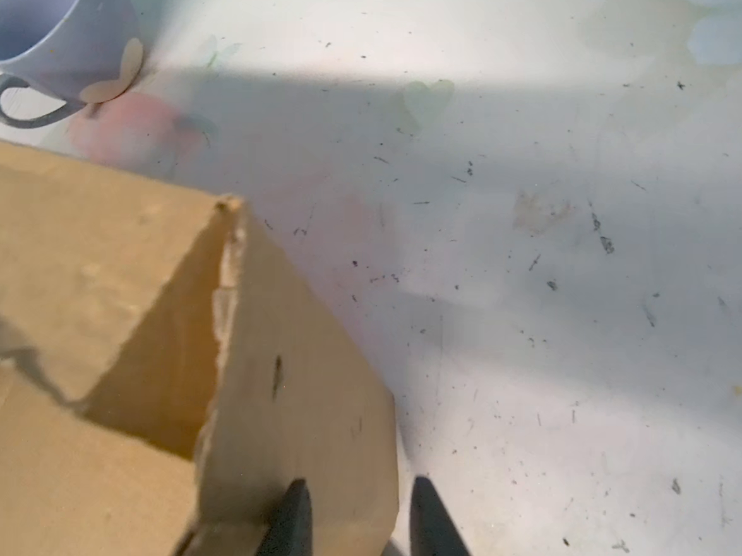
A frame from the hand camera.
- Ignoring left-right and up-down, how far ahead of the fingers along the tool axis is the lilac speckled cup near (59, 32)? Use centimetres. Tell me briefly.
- Roughly 28.8 cm.
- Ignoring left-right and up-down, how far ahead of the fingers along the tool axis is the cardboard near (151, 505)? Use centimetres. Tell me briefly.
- Roughly 8.9 cm.
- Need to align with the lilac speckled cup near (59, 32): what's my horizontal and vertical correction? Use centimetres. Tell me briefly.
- Translate 21.1 cm to the left and 8.4 cm up.
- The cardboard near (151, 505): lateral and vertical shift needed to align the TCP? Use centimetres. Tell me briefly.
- Approximately 10.8 cm to the left and 12.9 cm down.
